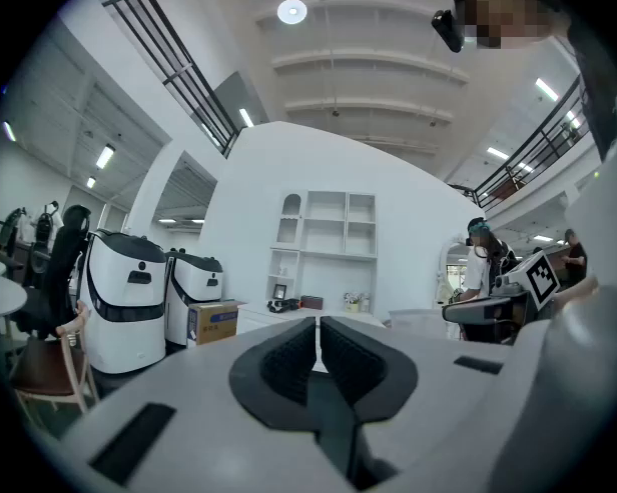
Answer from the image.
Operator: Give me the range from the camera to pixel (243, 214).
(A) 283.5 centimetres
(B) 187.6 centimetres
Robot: B
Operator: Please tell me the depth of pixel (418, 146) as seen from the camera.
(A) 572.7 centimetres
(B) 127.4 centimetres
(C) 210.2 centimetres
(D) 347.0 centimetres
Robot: D
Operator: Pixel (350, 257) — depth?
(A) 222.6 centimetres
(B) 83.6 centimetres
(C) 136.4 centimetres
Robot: C
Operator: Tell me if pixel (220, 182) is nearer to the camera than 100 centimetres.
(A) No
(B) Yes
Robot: A
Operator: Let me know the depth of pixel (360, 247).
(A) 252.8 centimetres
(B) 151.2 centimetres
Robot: B
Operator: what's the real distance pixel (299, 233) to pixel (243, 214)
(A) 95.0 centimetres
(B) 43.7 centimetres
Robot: A
